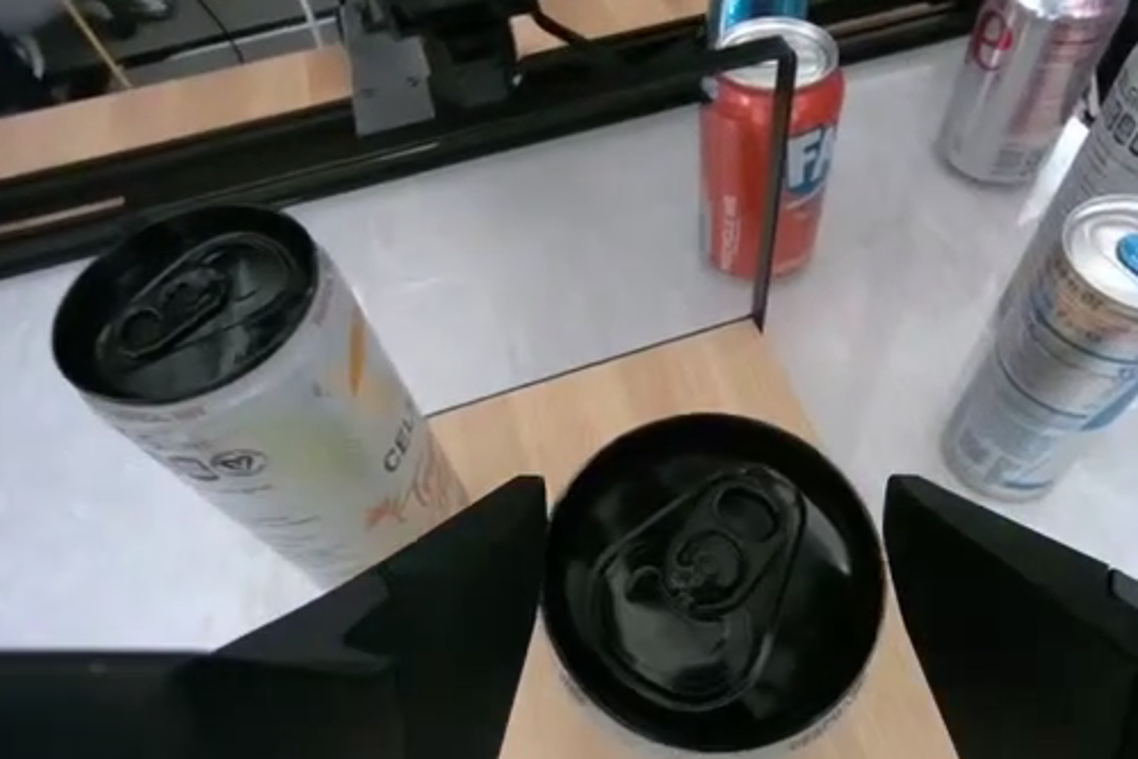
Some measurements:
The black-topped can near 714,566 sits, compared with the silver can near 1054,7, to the left in the photo.
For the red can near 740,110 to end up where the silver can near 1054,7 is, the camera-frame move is 159 millimeters right, 63 millimeters up and 33 millimeters forward.
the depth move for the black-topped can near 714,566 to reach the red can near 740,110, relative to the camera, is farther
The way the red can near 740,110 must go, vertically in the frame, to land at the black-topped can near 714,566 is down.
